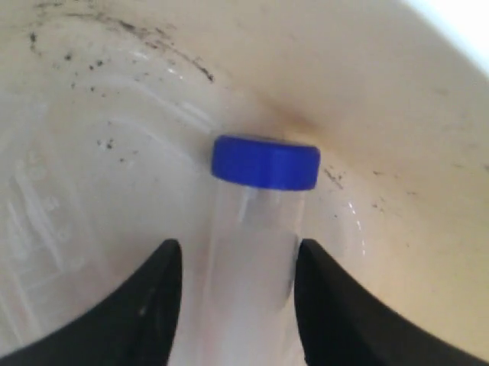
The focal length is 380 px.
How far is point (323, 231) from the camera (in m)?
0.147
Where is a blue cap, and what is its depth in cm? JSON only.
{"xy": [265, 162], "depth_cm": 10.7}
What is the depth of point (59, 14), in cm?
10.3
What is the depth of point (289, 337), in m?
0.147
